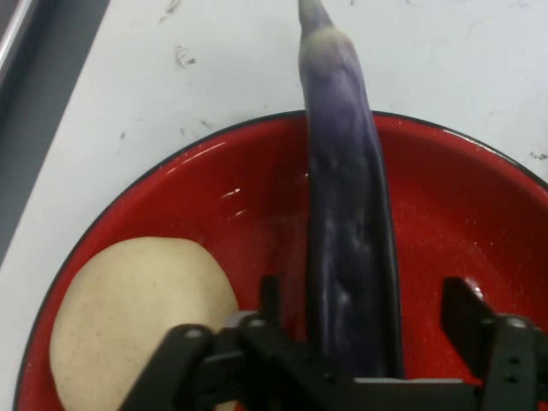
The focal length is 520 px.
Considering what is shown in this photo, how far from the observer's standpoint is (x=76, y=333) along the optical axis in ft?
0.61

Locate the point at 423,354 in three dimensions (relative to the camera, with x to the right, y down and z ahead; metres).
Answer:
(0.063, 0.064, 0.221)

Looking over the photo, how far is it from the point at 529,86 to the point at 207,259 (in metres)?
0.18

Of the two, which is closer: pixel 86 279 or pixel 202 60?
pixel 86 279

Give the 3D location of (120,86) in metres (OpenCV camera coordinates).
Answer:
(-0.086, -0.066, 0.292)

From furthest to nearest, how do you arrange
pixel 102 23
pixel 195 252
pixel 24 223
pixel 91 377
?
1. pixel 102 23
2. pixel 24 223
3. pixel 195 252
4. pixel 91 377

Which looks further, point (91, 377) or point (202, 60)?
point (202, 60)

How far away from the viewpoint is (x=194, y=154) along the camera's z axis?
9.15 inches

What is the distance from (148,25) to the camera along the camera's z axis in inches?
11.92

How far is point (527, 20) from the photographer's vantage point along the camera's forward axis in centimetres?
26.7

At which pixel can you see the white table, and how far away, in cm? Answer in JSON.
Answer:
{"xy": [205, 60], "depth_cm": 28.9}

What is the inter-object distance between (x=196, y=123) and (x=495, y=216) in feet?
0.51

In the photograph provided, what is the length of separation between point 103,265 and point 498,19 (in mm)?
228

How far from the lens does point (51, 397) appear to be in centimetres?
20.9

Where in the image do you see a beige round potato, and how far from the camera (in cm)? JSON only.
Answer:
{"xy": [141, 316], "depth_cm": 18.3}

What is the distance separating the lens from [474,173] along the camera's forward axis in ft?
0.71

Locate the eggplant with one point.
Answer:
(346,223)

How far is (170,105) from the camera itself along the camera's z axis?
0.28 m

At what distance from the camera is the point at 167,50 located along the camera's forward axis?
11.62 inches

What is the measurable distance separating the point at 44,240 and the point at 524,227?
0.745ft
